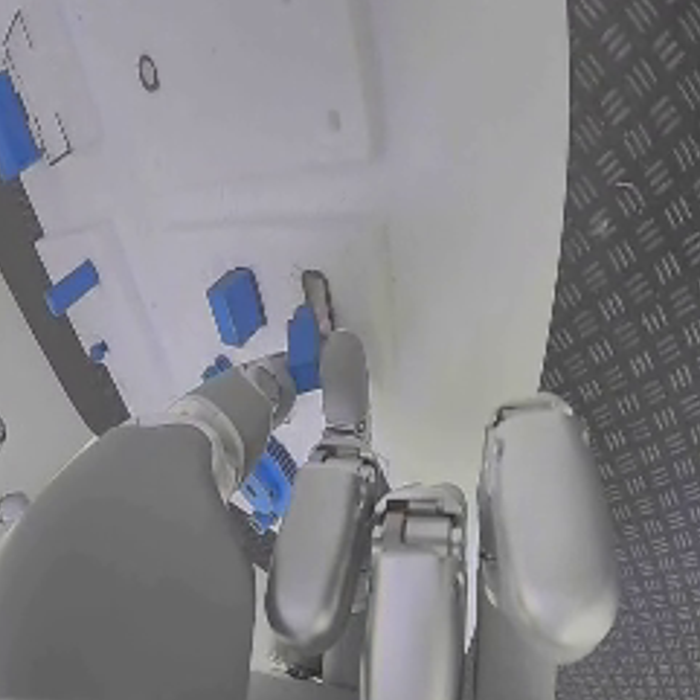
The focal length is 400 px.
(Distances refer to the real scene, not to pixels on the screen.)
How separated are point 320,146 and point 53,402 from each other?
1591mm

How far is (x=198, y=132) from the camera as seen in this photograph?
134mm

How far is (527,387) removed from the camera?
0.121 metres

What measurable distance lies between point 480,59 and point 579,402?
0.085 metres

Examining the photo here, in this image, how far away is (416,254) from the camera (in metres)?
0.121

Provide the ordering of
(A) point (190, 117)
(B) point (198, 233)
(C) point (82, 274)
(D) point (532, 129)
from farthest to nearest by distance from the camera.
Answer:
(C) point (82, 274) > (B) point (198, 233) > (A) point (190, 117) > (D) point (532, 129)

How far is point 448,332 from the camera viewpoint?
0.128 m

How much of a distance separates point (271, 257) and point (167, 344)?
0.452 feet

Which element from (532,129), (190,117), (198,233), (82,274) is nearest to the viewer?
(532,129)

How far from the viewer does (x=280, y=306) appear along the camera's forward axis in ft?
0.515

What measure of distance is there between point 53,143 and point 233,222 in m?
0.122

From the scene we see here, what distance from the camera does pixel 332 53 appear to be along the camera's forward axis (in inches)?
3.86

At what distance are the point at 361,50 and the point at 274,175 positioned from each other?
4.7 cm

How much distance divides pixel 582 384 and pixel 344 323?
81 mm

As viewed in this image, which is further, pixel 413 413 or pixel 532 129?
pixel 413 413

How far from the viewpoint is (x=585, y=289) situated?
10.6 centimetres

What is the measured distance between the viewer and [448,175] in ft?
0.348

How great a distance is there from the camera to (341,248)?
0.426 ft

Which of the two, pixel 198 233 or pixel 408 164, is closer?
pixel 408 164

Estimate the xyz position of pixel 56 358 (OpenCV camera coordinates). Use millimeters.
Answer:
(-471, -9, 525)

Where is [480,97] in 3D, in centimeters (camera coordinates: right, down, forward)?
(3.4, -5.0, 9.3)

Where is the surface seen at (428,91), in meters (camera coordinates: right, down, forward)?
(0.022, -0.054, 0.098)
